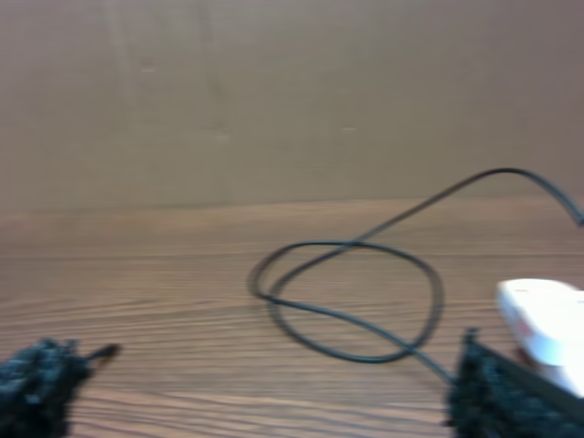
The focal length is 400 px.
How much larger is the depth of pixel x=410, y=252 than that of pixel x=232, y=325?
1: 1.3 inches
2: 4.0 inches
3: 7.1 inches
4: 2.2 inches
2: 4.0 inches
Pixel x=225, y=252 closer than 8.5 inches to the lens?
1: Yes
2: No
2: No
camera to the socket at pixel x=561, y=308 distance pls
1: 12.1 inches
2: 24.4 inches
1: 12.1 inches
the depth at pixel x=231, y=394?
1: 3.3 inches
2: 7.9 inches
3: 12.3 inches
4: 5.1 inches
3: 12.3 inches
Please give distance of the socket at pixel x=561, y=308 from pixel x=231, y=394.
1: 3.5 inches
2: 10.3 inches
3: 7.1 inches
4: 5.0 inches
2: 10.3 inches
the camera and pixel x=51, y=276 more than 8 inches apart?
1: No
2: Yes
2: Yes
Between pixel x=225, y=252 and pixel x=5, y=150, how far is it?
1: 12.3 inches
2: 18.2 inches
2: 18.2 inches
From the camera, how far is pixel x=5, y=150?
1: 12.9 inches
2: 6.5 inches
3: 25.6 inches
3: 25.6 inches
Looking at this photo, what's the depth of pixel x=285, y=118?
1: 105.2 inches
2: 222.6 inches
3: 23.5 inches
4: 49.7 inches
3: 23.5 inches
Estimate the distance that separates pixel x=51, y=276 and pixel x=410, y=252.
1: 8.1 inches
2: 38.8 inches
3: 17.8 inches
3: 17.8 inches
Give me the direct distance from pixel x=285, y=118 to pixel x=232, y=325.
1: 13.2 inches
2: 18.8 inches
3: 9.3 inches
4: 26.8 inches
1: 13.2 inches
